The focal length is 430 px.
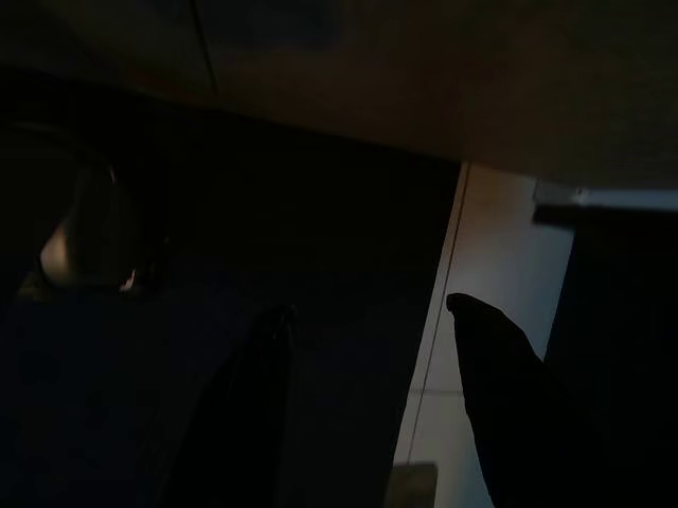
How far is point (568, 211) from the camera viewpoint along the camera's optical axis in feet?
2.313

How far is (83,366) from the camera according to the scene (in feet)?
2.073

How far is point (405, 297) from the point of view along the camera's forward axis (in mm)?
732

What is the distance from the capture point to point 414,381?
0.766 m

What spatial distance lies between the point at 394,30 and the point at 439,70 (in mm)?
57

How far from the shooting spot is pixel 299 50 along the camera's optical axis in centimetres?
26.4

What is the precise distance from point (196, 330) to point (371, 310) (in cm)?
28.3

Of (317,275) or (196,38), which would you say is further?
(317,275)

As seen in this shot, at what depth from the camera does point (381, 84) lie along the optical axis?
1.005 feet

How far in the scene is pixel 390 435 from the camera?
0.769m

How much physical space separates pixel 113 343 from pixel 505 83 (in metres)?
0.630

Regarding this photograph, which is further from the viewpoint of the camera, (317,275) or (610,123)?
(317,275)

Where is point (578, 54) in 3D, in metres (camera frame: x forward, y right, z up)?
(0.197, 0.110, 0.091)

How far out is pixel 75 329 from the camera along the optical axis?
0.620 metres

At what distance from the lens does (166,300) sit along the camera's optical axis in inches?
25.17

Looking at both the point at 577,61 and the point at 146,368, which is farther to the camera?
the point at 146,368

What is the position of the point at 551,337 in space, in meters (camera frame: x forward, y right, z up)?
(0.826, 0.407, -0.170)

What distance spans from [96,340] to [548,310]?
0.784m

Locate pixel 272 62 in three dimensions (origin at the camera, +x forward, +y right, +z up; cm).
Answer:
(30.4, -4.9, 13.4)

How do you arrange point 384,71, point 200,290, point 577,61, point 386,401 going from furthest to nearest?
point 386,401
point 200,290
point 384,71
point 577,61

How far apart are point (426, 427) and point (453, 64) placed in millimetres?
704

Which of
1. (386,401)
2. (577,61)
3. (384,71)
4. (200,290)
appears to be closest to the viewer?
(577,61)

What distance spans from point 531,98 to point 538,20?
0.369 feet
